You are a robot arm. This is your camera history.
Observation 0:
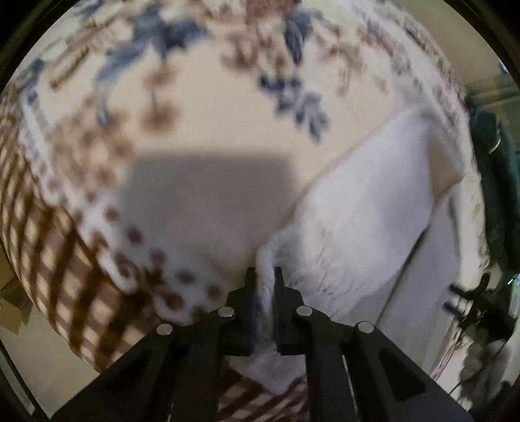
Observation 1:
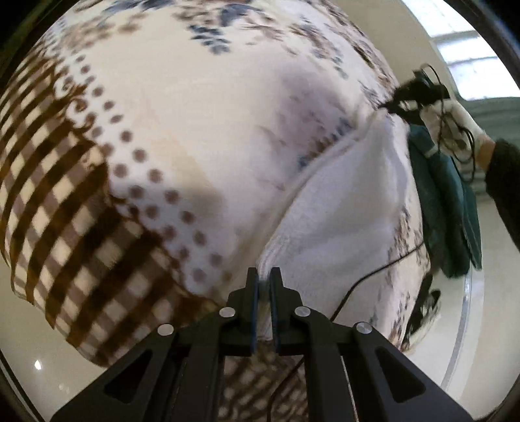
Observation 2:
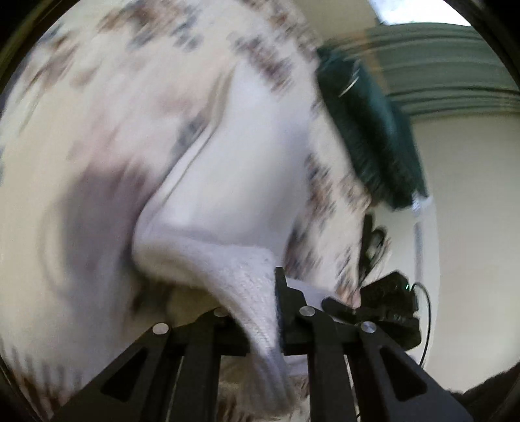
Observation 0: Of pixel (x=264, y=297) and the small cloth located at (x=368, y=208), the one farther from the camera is the small cloth located at (x=368, y=208).
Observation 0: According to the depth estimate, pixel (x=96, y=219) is 0.083 m from the camera.
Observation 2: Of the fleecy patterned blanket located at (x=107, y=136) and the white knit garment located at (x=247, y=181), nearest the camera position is the fleecy patterned blanket.
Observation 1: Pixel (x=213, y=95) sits 0.149 m from the camera.
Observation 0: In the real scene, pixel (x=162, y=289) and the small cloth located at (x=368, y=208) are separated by 0.157 m, point to point.
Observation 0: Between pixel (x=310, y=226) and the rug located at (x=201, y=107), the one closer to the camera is the rug located at (x=201, y=107).
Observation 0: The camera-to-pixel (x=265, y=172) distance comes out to 0.118 m.
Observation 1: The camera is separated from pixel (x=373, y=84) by 0.505 m.
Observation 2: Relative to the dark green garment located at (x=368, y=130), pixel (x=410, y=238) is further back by 0.256 m.
